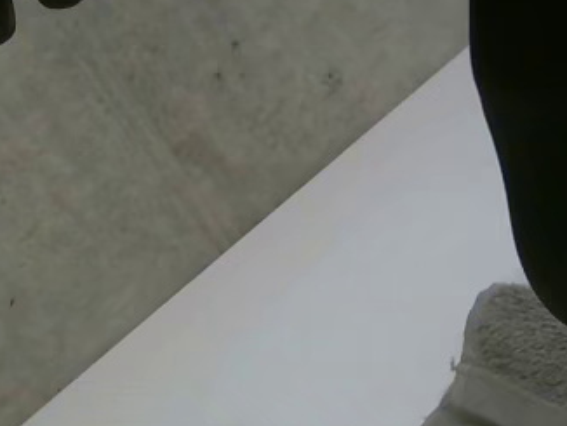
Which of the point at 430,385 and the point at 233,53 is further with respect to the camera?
the point at 233,53

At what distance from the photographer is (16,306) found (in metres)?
0.63

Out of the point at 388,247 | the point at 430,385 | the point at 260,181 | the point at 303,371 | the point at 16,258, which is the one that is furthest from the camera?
the point at 260,181

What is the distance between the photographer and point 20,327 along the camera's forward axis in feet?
2.06

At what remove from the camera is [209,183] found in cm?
72.0

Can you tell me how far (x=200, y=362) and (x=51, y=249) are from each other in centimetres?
21.9

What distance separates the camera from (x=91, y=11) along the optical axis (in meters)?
0.66

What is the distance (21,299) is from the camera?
24.75 inches

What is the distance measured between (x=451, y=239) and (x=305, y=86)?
35.1 centimetres

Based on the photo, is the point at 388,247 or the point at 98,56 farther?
the point at 98,56

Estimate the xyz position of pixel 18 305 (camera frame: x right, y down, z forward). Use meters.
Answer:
(-0.255, 0.088, 0.627)

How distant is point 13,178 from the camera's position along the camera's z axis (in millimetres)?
623

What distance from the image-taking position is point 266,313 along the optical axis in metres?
0.53

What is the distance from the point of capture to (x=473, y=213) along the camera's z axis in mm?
483

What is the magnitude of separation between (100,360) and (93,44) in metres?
0.31

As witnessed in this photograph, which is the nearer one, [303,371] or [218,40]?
[303,371]

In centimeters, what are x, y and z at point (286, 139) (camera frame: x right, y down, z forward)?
(0.1, -8.0, 76.2)

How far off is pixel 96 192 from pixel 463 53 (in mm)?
471

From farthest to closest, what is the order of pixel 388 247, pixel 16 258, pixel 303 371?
pixel 16 258, pixel 388 247, pixel 303 371

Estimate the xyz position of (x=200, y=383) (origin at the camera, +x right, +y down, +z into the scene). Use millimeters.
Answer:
(-60, 124, 489)

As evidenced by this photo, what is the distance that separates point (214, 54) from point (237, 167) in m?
0.12

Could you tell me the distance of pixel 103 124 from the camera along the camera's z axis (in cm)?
66.4

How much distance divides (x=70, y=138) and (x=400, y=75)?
39.7cm
